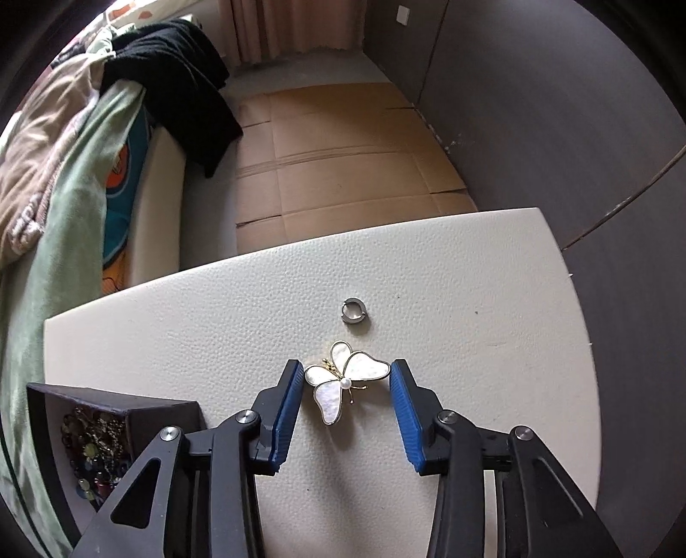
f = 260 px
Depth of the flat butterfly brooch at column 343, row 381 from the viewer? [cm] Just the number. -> 12.1
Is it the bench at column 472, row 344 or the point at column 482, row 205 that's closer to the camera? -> bench at column 472, row 344
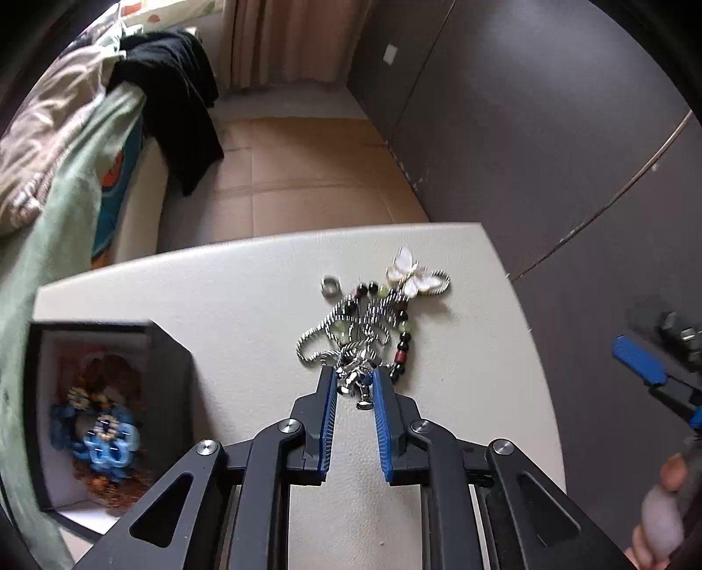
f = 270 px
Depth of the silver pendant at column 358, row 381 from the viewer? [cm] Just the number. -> 15.7
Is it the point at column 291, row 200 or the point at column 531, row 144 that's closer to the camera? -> point at column 531, row 144
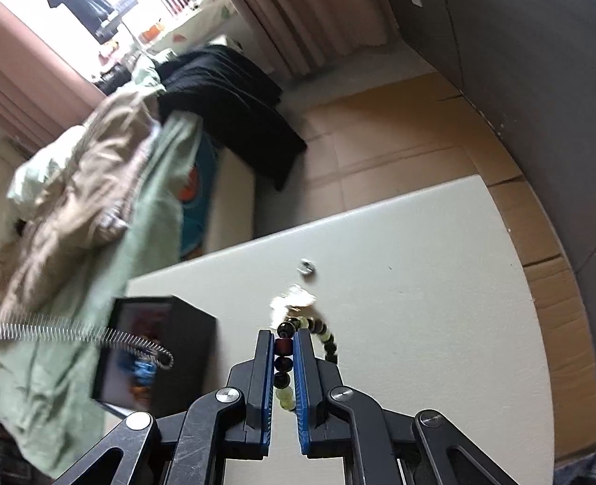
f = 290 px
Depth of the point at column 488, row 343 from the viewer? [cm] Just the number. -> 14.7
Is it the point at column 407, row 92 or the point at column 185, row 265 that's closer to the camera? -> point at column 185, row 265
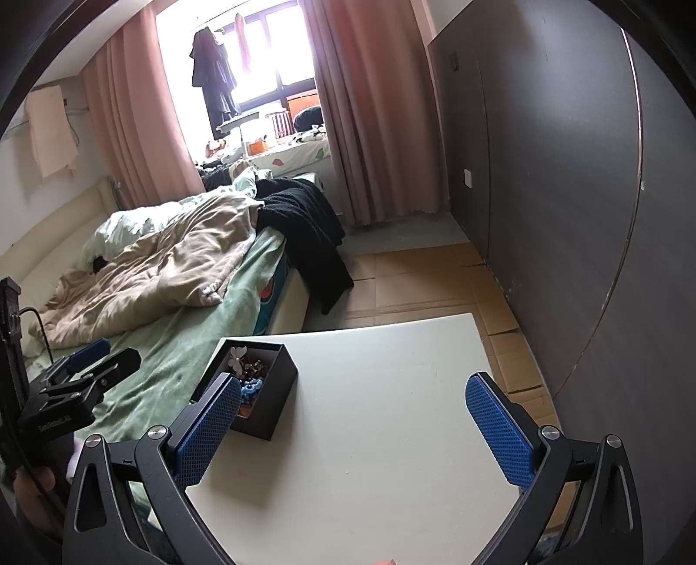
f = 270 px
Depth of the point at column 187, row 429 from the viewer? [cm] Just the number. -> 6.6
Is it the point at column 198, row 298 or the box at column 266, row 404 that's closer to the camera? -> box at column 266, row 404
